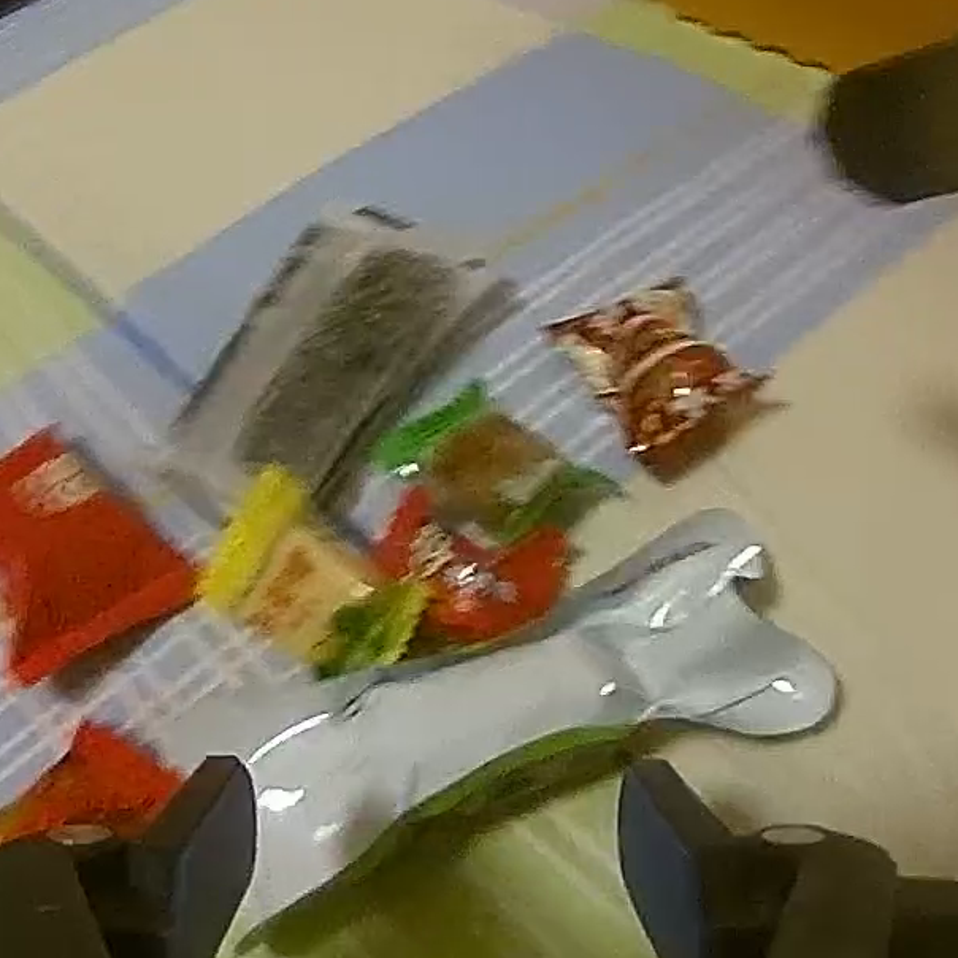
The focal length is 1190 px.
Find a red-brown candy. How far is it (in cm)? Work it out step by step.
Location: (665, 373)
Opposite edges: (614, 303), (715, 445)
Size in pixels = sqrt((715 - 614)**2 + (445 - 303)**2) = 174 px
Physical size ~ 3.8 cm
Depth = focal length * physical size / size in pixels = 1190 * 3.8 / 174 = 26.0 cm
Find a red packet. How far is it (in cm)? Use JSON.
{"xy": [46, 555], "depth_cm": 23.5}
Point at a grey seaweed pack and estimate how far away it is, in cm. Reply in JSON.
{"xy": [340, 357], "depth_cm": 25.4}
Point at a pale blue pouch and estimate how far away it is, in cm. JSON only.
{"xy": [554, 698], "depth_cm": 19.2}
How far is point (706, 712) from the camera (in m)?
0.194
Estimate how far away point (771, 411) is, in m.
0.247
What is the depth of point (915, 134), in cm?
13.7
